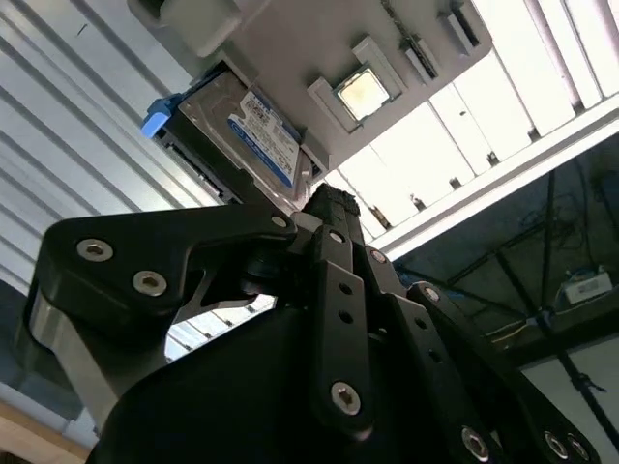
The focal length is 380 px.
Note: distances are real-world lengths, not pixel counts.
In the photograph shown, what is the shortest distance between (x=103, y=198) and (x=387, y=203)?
297 millimetres

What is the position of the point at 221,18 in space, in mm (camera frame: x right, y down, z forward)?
(-41, -100, 180)

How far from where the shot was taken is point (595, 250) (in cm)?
135.5

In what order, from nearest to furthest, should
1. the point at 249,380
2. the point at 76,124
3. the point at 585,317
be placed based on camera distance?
1. the point at 249,380
2. the point at 76,124
3. the point at 585,317

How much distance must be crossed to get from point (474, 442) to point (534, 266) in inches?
61.06

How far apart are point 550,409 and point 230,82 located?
0.263m

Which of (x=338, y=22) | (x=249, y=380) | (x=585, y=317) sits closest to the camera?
(x=249, y=380)

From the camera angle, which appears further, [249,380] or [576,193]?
[576,193]

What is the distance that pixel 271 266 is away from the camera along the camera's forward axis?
0.368 ft

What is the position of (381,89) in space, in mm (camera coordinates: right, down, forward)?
(60, -115, 313)

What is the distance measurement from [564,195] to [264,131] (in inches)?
51.76

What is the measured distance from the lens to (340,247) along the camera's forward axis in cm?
12.2

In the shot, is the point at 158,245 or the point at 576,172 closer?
the point at 158,245

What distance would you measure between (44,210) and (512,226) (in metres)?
1.347

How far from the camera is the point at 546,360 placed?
1439 millimetres

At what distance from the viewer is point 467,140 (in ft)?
1.161

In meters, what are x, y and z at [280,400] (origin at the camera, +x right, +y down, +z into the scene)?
(-0.005, 0.031, 0.069)

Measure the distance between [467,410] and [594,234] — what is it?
5.166 ft

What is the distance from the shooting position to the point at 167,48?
1.045 ft

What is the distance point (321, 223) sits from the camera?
142mm

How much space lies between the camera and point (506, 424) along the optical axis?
0.292ft

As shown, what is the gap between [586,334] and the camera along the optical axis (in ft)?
5.035

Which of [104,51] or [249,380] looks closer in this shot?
[249,380]
